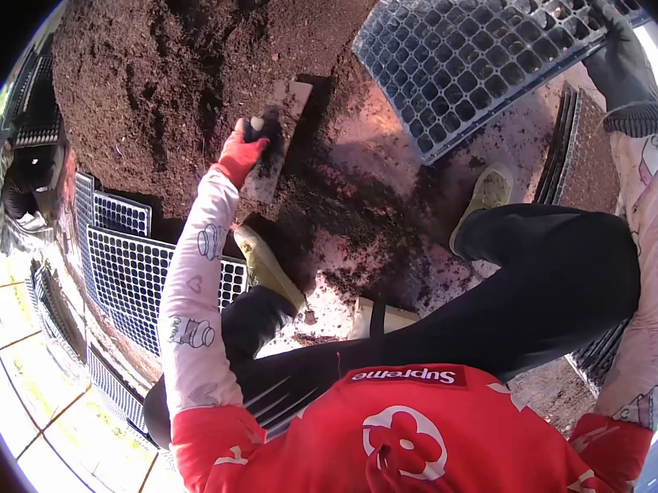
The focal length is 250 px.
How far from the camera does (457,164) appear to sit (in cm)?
50.0

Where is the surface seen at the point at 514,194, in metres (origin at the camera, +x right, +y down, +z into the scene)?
(0.459, -0.138, 0.497)

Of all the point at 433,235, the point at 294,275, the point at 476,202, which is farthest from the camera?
the point at 294,275

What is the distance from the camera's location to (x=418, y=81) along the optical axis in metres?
0.268

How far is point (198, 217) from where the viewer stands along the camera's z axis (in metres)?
0.313

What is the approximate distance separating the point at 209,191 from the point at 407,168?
0.406m

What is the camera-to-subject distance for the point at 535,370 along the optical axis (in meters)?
0.612

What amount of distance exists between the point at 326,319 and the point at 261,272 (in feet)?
0.711

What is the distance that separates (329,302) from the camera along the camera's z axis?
24.71 inches

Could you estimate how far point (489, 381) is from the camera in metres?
0.181

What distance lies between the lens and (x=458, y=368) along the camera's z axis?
0.669ft

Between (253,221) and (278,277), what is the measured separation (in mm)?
148

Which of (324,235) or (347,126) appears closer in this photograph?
(347,126)

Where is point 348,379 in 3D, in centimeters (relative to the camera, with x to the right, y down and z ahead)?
(1.8, 13.4, 23.0)

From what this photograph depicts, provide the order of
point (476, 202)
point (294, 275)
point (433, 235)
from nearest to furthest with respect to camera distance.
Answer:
point (476, 202)
point (433, 235)
point (294, 275)

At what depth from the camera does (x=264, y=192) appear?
465 millimetres

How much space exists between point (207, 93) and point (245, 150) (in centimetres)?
27.0

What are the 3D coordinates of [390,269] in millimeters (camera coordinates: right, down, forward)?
(146, 54, 586)

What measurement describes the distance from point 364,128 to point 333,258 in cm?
30.9

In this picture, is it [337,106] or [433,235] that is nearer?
[337,106]

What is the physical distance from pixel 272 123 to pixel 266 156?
6.7 cm

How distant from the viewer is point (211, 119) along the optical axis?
486mm

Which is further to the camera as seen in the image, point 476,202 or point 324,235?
point 324,235
